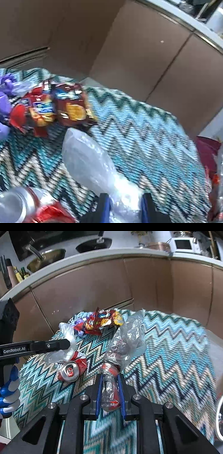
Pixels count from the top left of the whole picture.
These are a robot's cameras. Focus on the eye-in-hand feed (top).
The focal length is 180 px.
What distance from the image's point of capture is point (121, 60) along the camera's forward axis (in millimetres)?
1197

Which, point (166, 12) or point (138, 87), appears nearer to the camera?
point (166, 12)

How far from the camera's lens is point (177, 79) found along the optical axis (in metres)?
1.12

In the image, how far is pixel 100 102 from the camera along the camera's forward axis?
38.7 cm

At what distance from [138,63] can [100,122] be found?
0.91 metres

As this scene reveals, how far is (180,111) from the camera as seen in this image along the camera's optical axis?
3.956ft

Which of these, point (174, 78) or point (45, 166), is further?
point (174, 78)

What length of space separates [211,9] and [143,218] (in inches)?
68.61

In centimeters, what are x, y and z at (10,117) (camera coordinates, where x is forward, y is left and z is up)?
(19.6, 12.1, -0.1)

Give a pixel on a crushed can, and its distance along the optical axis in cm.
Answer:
[21,215], 13.9 cm

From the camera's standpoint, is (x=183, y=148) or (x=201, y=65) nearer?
(x=183, y=148)

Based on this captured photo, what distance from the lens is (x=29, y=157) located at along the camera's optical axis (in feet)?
0.73

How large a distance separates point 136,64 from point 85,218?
1.17 meters

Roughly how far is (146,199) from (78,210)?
126 millimetres

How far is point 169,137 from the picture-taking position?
1.327ft

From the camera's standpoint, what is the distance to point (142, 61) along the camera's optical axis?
3.785 feet

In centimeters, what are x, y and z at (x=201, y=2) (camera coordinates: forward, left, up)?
(111.8, -65.2, 90.1)

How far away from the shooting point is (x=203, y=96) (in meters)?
1.10

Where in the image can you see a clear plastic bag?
(93,159)

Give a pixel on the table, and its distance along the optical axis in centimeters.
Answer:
[158, 140], 37.9 centimeters
